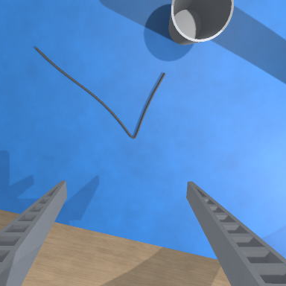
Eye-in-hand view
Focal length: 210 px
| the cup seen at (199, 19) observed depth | 349 mm |
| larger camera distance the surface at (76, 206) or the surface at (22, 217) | The surface at (76, 206) |
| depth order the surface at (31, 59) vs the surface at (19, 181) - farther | The surface at (19, 181) |
